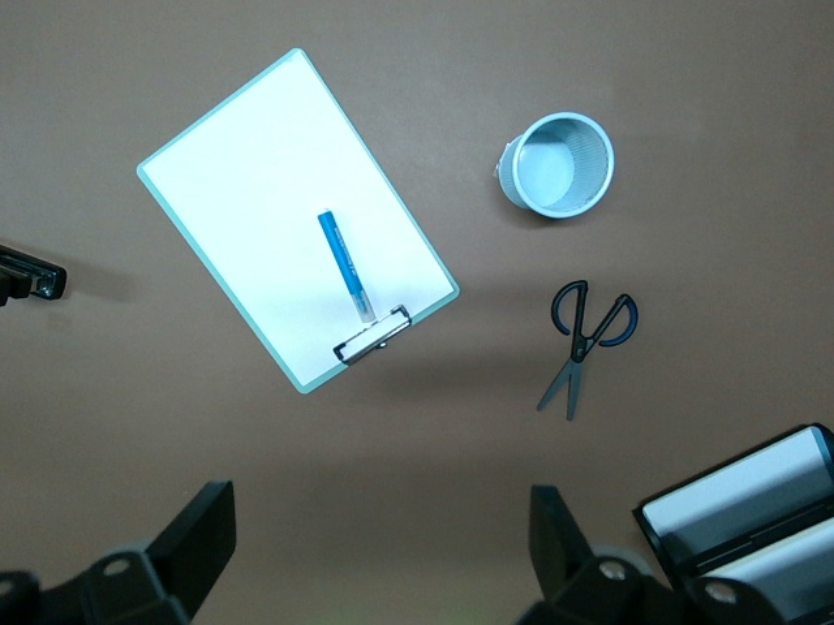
**Scanning the gripper right-to-left across the camera view, does it line up with the pale blue cup after or before crossing where it is now?**
before

**In a left-to-right mirrored copy of this picture, which half holds the pale blue cup: left or right?**
left

